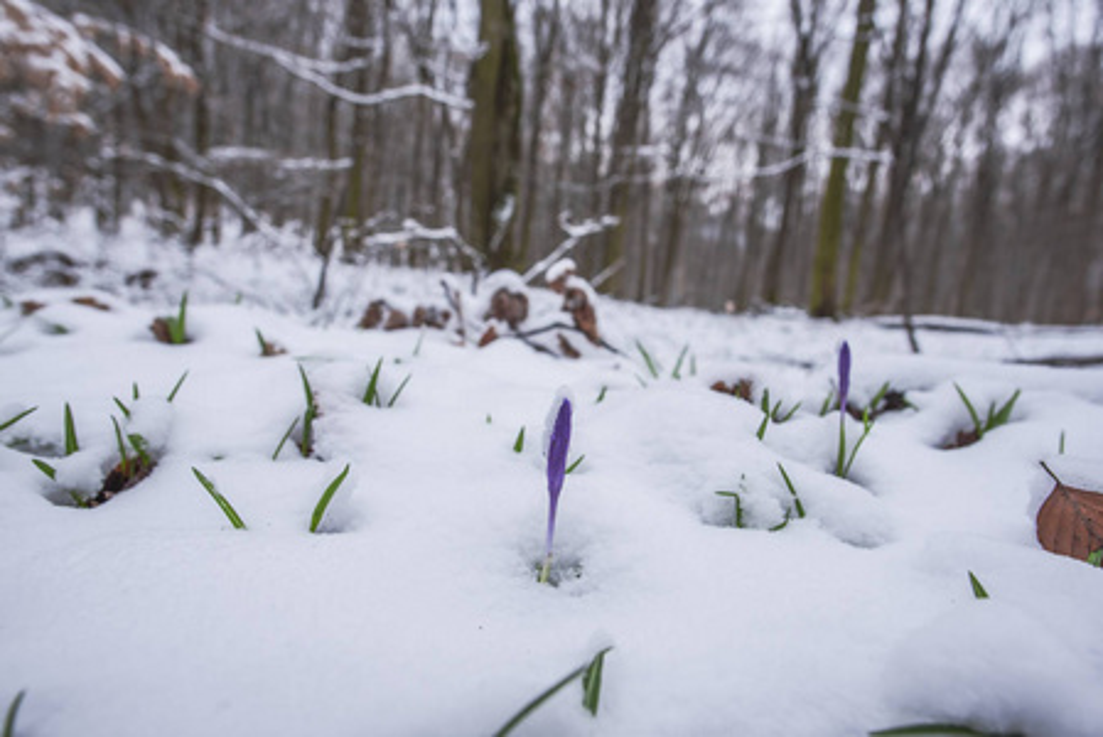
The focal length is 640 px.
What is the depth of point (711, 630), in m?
0.24
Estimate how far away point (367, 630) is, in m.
0.23
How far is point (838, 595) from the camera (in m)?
0.26
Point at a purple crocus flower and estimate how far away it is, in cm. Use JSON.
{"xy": [556, 467], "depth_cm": 27.5}
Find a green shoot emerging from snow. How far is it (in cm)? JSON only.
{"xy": [308, 416], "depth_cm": 37.8}
